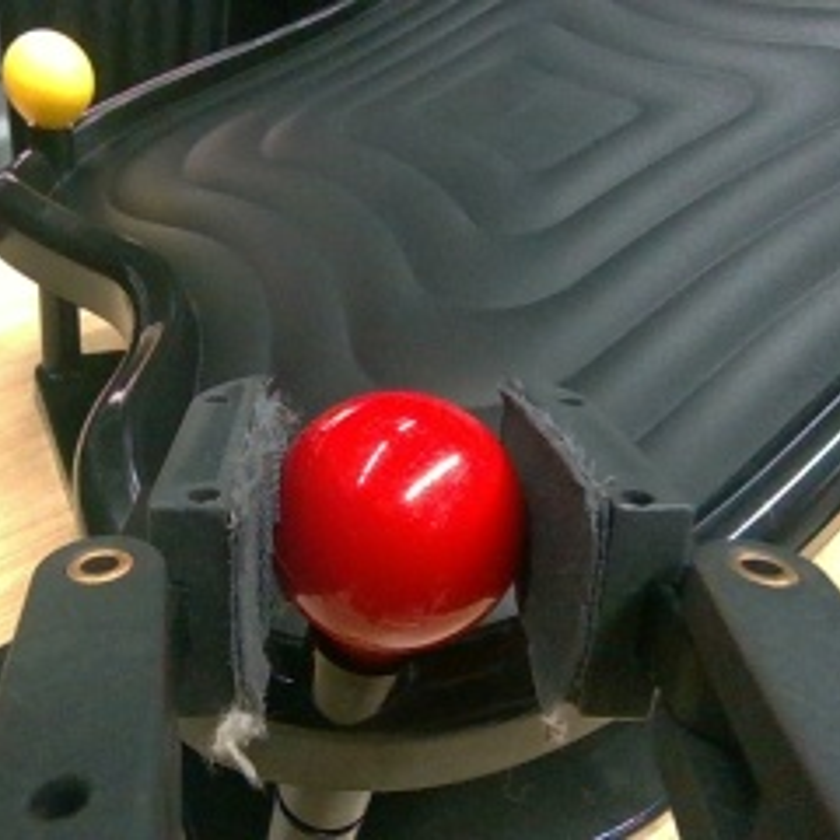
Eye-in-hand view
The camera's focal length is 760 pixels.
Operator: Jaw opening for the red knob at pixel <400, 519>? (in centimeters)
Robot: 2.8
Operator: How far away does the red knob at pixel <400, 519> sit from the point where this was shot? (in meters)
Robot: 0.082
